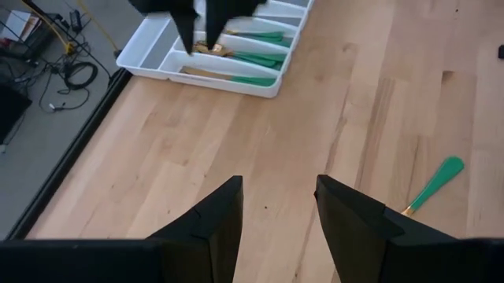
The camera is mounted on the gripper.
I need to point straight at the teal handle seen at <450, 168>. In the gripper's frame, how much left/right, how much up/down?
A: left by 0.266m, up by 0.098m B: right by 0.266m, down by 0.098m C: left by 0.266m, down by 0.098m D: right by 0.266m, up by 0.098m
B
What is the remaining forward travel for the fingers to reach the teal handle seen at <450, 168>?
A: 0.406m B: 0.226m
B
